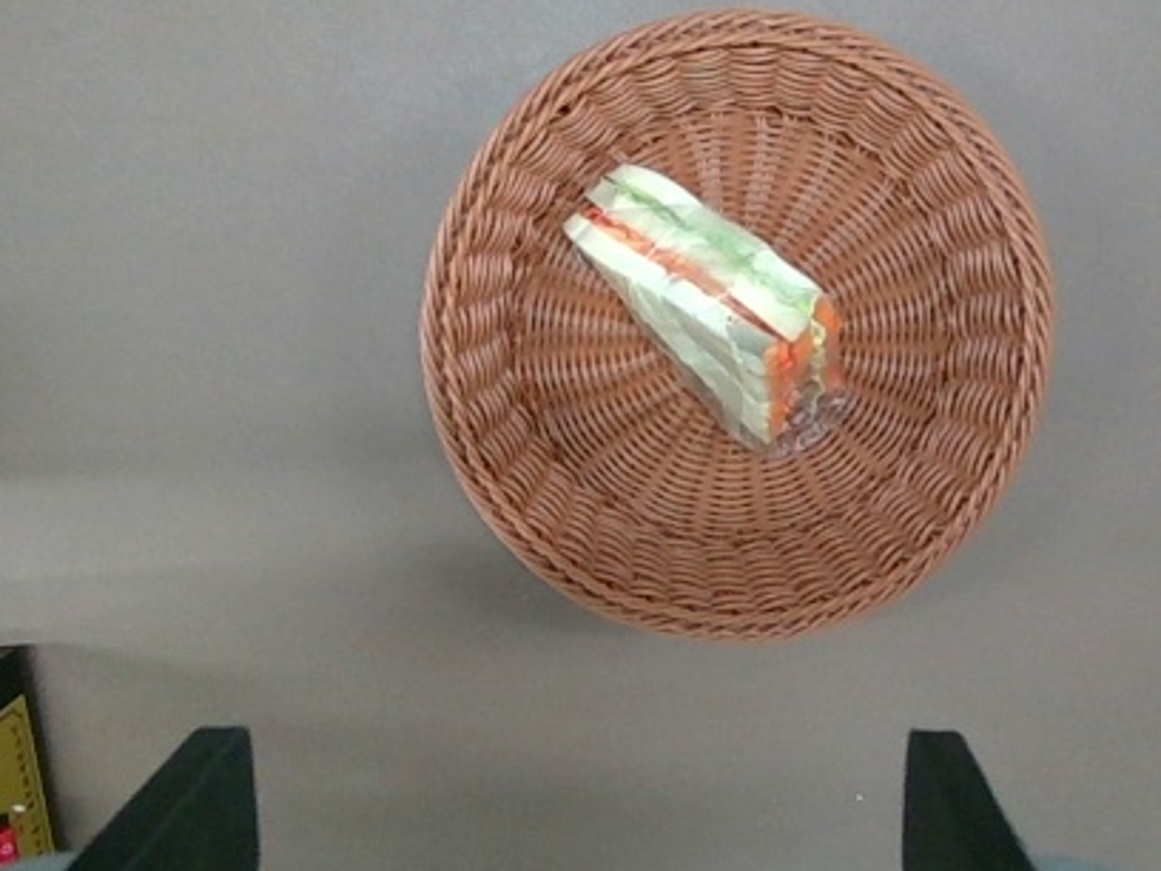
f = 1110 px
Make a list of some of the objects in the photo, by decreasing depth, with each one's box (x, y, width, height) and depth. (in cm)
- brown wicker basket: [421, 11, 632, 629]; 56.4 cm
- wrapped sandwich: [566, 165, 276, 285]; 44.3 cm

